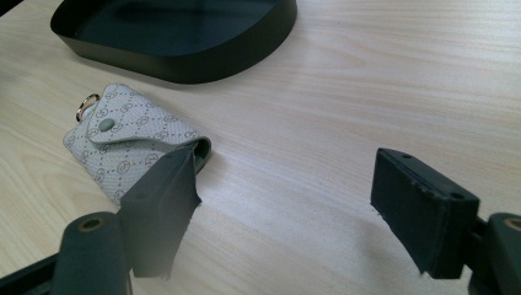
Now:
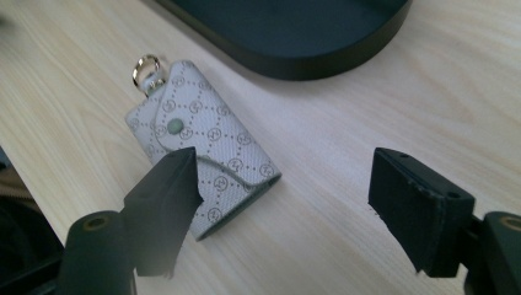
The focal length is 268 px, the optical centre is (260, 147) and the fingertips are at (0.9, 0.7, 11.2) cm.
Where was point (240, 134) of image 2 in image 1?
[167, 116]
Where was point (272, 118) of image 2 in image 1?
[201, 110]
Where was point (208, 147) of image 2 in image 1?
[136, 130]
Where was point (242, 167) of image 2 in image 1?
[168, 136]
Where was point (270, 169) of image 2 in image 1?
[196, 133]
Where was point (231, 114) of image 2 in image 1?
[159, 107]
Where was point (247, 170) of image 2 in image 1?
[172, 136]
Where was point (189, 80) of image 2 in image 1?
[121, 92]
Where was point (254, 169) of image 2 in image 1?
[180, 134]
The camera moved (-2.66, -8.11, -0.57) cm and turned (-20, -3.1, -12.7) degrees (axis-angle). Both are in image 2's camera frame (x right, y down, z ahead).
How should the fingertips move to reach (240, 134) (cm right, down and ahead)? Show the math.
Match in image 1: (167, 116)
Lens distortion: small
Without the rotation = (167, 116) rotated by (20, 3.1, 12.7) degrees = (194, -6)
Disparity in y = -6 - 134 = -140 px
Pixels from centre = -6 - 147 = -153 px
Depth = (focal length * move down - pixels from centre * move ahead) / disparity = (268 * (-8.11) - (-153) * (-0.57)) / (-140) = (-2173.48 - 87.21) / (-140) = -2260.69 / (-140) = 16.1 cm
Right of the camera = (x - centre x) * depth / focal length = (240 - 260) * 16.1 / 268 = -1.2 cm
Down from the camera = (y - centre y) * depth / focal length = (134 - 147) * 16.1 / 268 = -0.8 cm
Offset = (right, down, depth) - fingertips = (-1.2, -0.8, 16.1) - (0.9, 0.7, 11.2) = (-2.1, -1.5, 4.9) cm
Between the fingers? no
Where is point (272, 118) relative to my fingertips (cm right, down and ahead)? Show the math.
Match in image 1: (201, 110)
Lens distortion: small
Without the rotation = (201, 110) rotated by (20, 3.1, 12.7) degrees = (231, -6)
Disparity in y = -6 - 118 = -124 px
Pixels from centre = -6 - 147 = -153 px
Depth = (focal length * move down - pixels from centre * move ahead) / disparity = (268 * (-8.11) - (-153) * (-0.57)) / (-124) = (-2173.48 - 87.21) / (-124) = -2260.69 / (-124) = 18.2 cm
Right of the camera = (x - centre x) * depth / focal length = (272 - 260) * 18.2 / 268 = 0.8 cm
Down from the camera = (y - centre y) * depth / focal length = (118 - 147) * 18.2 / 268 = -2.0 cm
Offset = (right, down, depth) - fingertips = (0.8, -2.0, 18.2) - (0.9, 0.7, 11.2) = (-0.1, -2.7, 7.0) cm
Between the fingers? no
